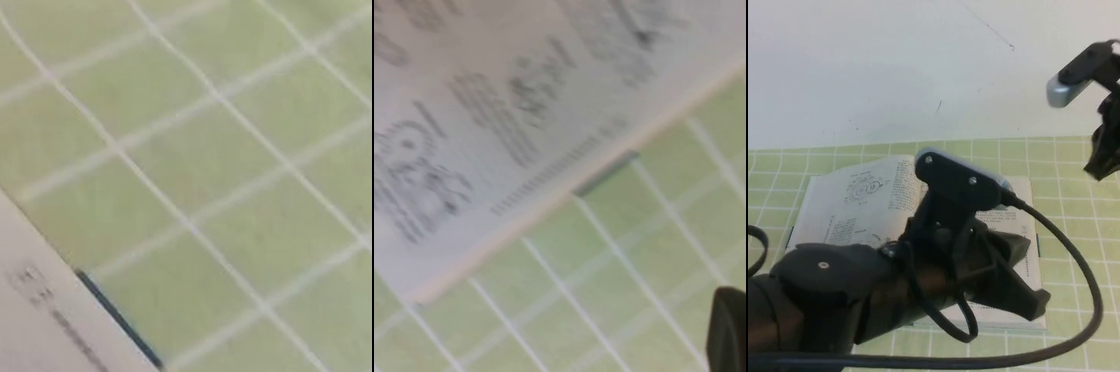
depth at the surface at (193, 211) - 384 millimeters
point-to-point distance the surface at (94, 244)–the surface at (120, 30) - 106 millimeters
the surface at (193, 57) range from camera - 434 millimeters
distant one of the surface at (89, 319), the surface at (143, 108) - the surface at (143, 108)
